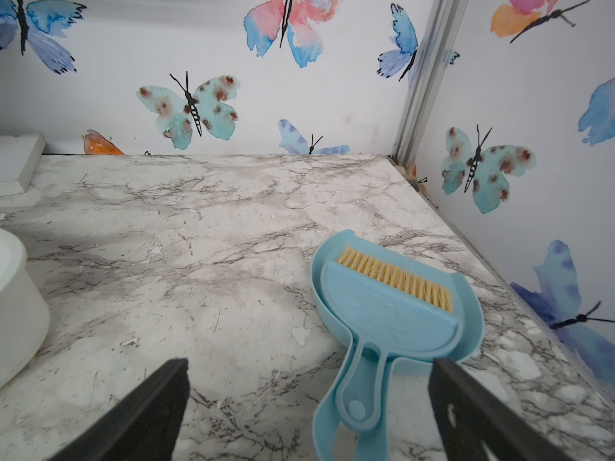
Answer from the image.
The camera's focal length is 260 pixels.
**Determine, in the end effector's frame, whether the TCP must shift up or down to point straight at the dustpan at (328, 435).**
It's down.

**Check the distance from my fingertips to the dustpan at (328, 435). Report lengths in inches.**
My estimate: 2.2 inches.

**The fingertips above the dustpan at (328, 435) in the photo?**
Yes.

